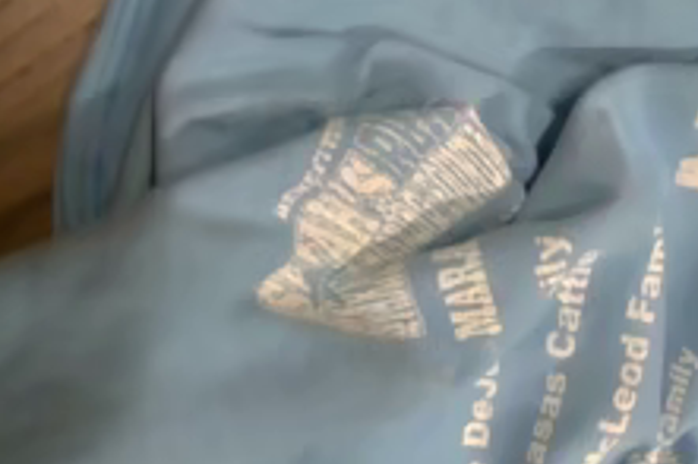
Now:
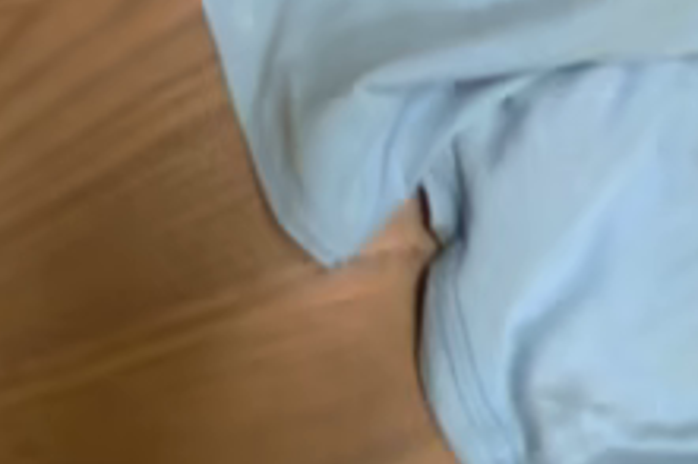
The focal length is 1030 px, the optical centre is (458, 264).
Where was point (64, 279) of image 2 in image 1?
out of view
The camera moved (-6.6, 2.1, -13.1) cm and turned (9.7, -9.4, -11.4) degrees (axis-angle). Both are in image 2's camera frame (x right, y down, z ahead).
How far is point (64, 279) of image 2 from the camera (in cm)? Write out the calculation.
In image 1: out of view, so can't triangulate
Depth ≈ 37.4 cm
